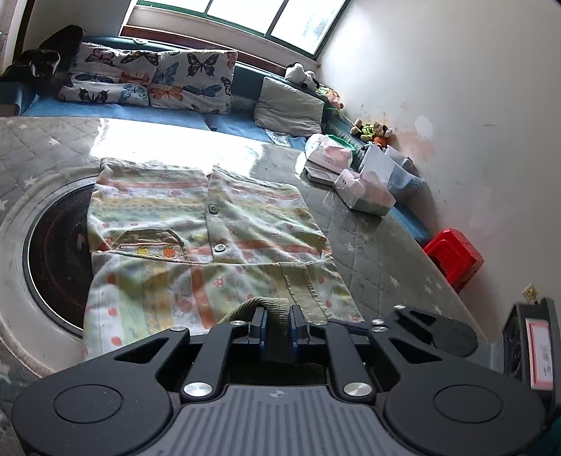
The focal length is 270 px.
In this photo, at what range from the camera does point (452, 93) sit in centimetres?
156.7

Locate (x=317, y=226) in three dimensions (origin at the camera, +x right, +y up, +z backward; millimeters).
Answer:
(57, 3, -422)

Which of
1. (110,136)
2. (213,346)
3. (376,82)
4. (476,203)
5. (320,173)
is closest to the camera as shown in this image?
(213,346)

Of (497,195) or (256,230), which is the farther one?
(497,195)

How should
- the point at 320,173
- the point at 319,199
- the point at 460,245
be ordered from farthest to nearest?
the point at 460,245 > the point at 320,173 > the point at 319,199

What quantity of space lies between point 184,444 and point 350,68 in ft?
9.71

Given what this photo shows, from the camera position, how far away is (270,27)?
2319 millimetres

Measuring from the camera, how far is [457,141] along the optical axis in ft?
5.16

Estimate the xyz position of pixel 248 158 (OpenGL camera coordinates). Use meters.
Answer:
(-0.066, 0.142, -0.541)

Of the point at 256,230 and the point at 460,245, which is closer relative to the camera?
the point at 256,230

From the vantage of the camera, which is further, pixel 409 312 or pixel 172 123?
pixel 172 123

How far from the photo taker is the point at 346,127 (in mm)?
2233

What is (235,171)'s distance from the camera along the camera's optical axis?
476mm

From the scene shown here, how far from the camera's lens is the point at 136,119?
3.939 ft

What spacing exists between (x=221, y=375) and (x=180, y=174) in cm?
36.9

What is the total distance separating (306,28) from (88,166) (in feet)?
10.19

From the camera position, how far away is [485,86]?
1.33 meters

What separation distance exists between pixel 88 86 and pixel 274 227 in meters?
1.57

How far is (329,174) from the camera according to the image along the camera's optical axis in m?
0.65

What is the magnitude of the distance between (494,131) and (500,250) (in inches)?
31.26

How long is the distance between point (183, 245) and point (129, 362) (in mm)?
235

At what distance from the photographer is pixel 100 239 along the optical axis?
0.23 meters

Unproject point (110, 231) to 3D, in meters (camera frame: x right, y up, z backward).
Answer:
(-0.180, -0.001, -0.250)
